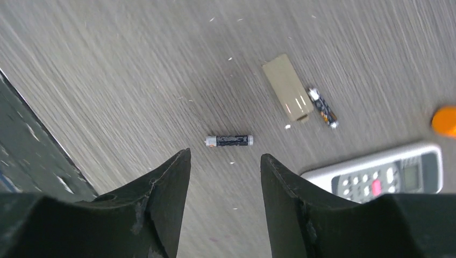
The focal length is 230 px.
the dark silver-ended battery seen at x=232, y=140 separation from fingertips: 2.4 inches
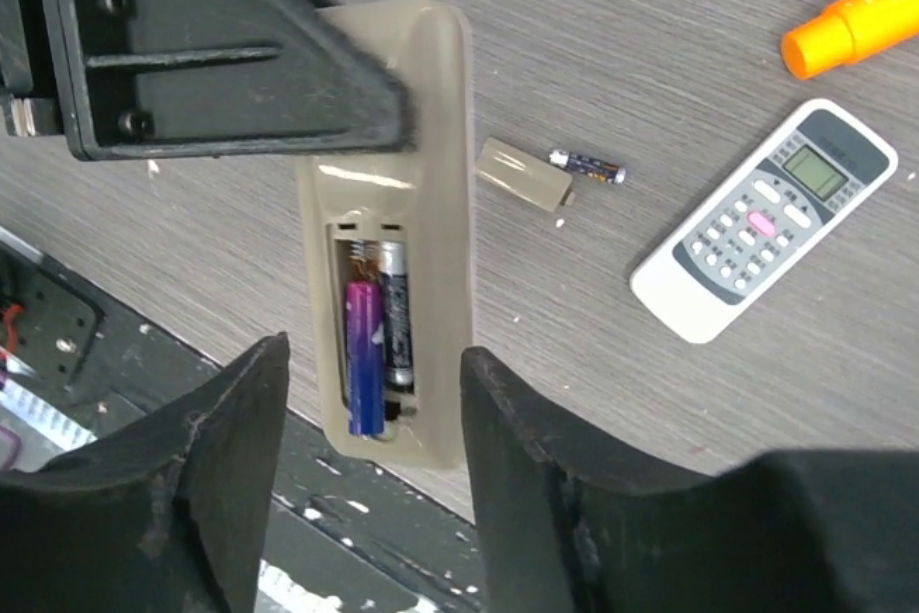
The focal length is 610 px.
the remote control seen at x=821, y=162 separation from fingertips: 11.1 inches
